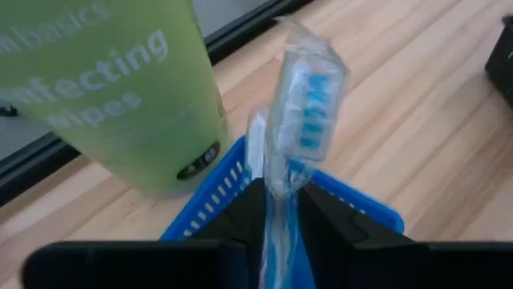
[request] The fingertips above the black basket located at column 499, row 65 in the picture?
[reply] No.
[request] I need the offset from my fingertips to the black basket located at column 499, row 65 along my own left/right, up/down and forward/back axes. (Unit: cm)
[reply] The displacement from the fingertips to the black basket located at column 499, row 65 in the end-effector frame is 21.1 centimetres to the right, 4.5 centimetres up and 15.2 centimetres forward.
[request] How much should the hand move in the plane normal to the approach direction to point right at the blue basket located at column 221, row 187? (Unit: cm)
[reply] Aligning the claw with the blue basket located at column 221, row 187 in gripper coordinates takes 3.5 centimetres to the left and 2.9 centimetres down.
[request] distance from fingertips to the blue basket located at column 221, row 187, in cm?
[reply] Straight-line range from the fingertips to the blue basket located at column 221, row 187: 7.4 centimetres.
